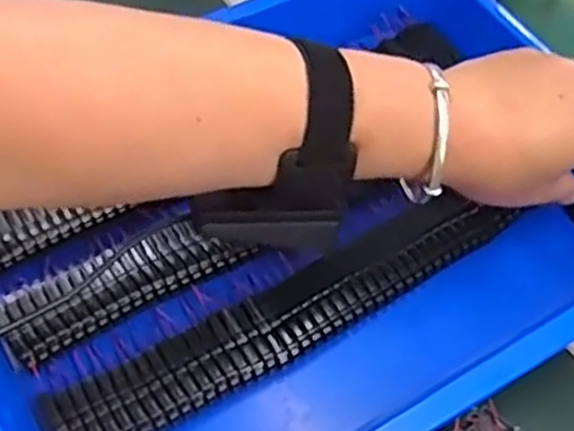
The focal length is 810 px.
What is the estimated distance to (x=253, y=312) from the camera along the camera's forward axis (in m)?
0.397

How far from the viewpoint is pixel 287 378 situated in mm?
392

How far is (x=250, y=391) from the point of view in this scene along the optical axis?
1.267 feet

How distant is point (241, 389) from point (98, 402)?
2.61 inches

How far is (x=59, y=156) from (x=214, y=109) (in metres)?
0.058

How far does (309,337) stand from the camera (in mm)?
392

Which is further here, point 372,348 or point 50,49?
point 372,348

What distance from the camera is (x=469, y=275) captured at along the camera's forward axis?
432mm

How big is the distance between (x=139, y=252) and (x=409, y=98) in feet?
0.525

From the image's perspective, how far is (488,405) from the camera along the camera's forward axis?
0.350 metres

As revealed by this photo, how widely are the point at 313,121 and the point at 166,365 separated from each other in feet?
0.455

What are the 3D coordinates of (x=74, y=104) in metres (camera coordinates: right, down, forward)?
(-0.071, -0.037, 0.271)

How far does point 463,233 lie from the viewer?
0.431 meters

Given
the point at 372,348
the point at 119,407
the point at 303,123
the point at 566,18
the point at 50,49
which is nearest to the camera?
the point at 50,49

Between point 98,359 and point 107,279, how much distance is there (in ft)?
0.129

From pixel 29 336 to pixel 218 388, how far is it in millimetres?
92

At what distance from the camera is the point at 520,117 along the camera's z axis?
0.355 metres

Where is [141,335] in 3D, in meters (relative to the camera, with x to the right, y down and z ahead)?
(-0.072, 0.059, 0.399)

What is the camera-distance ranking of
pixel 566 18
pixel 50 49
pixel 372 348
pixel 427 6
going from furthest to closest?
pixel 566 18
pixel 427 6
pixel 372 348
pixel 50 49

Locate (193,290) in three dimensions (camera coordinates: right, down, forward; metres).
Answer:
(-0.047, 0.038, 0.407)

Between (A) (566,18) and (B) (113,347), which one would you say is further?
(A) (566,18)

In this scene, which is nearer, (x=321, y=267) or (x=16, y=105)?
(x=16, y=105)

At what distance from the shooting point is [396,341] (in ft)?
1.342
